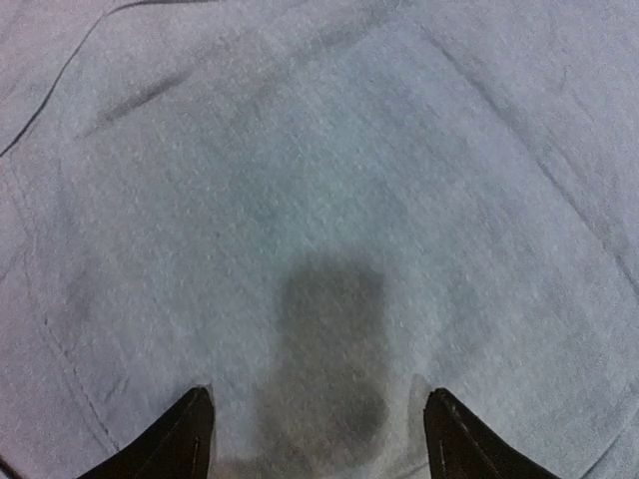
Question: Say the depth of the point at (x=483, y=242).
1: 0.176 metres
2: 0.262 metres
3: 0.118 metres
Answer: 3: 0.118 metres

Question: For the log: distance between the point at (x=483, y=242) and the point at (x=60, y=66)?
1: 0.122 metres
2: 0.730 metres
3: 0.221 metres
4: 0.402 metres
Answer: 3: 0.221 metres

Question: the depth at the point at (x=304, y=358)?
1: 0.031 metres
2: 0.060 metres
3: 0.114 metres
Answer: 3: 0.114 metres

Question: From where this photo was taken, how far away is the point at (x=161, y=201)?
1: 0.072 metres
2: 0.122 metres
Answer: 2: 0.122 metres

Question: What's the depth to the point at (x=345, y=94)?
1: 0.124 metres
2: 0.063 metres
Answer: 1: 0.124 metres

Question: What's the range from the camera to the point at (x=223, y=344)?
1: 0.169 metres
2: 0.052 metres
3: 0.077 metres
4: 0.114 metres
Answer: 4: 0.114 metres

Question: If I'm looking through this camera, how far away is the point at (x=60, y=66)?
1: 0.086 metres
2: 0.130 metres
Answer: 2: 0.130 metres

